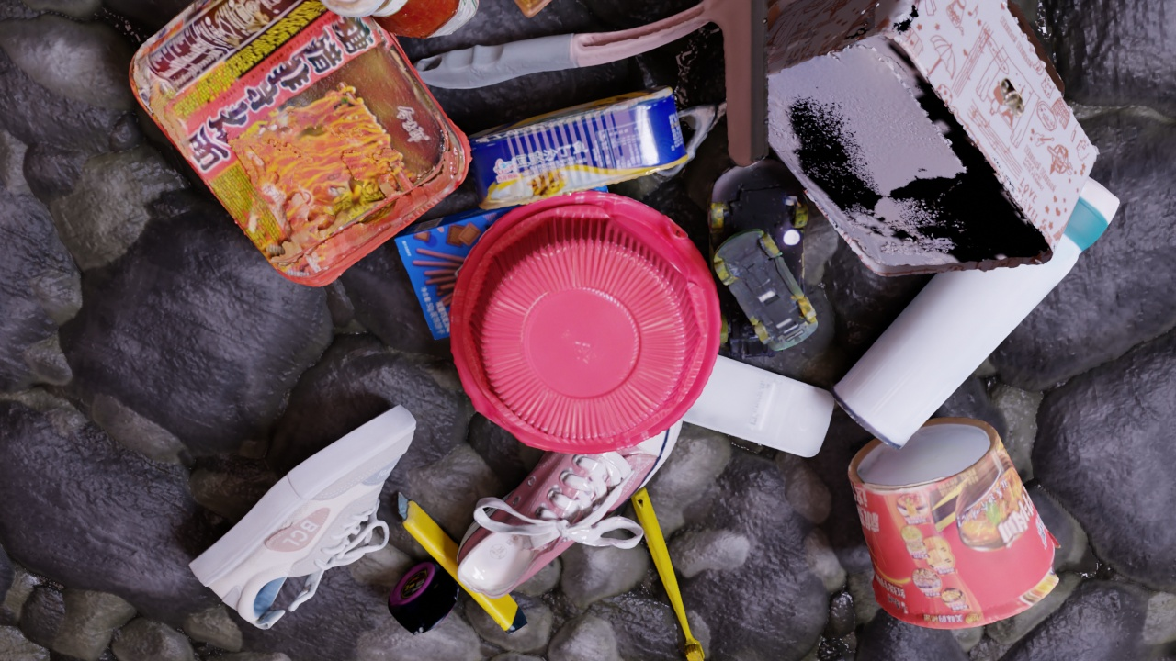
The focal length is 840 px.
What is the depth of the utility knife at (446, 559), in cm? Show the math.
Opposite edges: (396, 498), (523, 626)
True span across the line of sight ≈ 15.4 cm
Span in the image = sqrt((523 - 396)^2 + (626 - 498)^2) = 180 px
Depth = focal length * true span / span in the image = 840 * 15.4 / 180 = 71.9 cm
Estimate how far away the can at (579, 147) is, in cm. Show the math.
Opposite edges: (473, 175), (680, 122)
True span across the line of sight ≈ 14.3 cm
Span in the image = sqrt((680 - 473)^2 + (175 - 122)^2) = 214 px
Depth = focal length * true span / span in the image = 840 * 14.3 / 214 = 56.1 cm
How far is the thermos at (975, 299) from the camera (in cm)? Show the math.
Opposite edges: (1093, 179), (859, 424)
True span across the line of sight ≈ 24.2 cm
Span in the image = sqrt((1093 - 859)^2 + (424 - 179)^2) = 339 px
Depth = focal length * true span / span in the image = 840 * 24.2 / 339 = 60.0 cm
